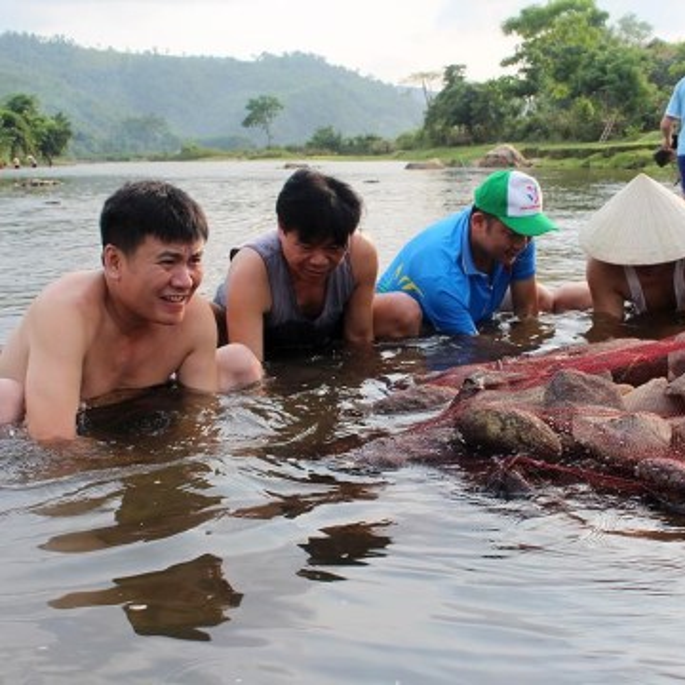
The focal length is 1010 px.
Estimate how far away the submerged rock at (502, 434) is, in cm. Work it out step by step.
Opposite edges: (455, 423), (559, 437)
Physical span ≈ 34.3 cm
Span in the image = √((559 − 455)² + (437 − 423)²) = 105 px
Distance = focal length × physical span / span in the image = 1010 × 34.3 / 105 = 329.9 cm
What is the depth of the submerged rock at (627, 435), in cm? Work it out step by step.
Opposite edges: (573, 437), (672, 432)
Physical span ≈ 31.5 cm
Span in the image = √((672 − 573)² + (437 − 432)²) = 99 px
Distance = focal length × physical span / span in the image = 1010 × 31.5 / 99 = 321.4 cm
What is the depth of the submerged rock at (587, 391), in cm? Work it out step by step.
Opposite edges: (543, 394), (622, 396)
Physical span ≈ 28.0 cm
Span in the image = √((622 − 543)² + (396 − 394)²) = 79 px
Distance = focal length × physical span / span in the image = 1010 × 28.0 / 79 = 358.0 cm
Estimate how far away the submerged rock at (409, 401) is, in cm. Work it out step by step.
Opposite edges: (373, 403), (456, 393)
Physical span ≈ 33.5 cm
Span in the image = √((456 − 373)² + (403 − 393)²) = 84 px
Distance = focal length × physical span / span in the image = 1010 × 33.5 / 84 = 402.8 cm
